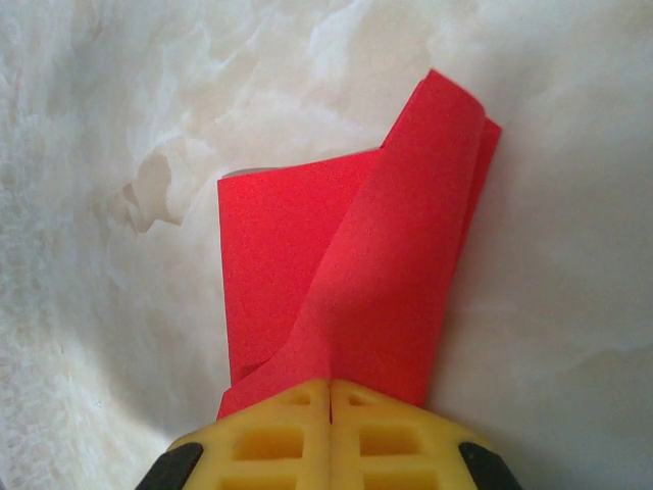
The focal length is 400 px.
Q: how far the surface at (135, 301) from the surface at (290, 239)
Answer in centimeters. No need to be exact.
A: 10 cm
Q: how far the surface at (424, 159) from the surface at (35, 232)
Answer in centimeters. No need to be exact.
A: 28 cm
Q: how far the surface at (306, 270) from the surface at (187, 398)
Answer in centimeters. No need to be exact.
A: 8 cm
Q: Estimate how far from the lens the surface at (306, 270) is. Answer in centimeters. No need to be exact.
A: 10 cm
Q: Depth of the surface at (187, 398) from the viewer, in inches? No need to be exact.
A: 6 in
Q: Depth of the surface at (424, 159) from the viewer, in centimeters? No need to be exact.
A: 7 cm
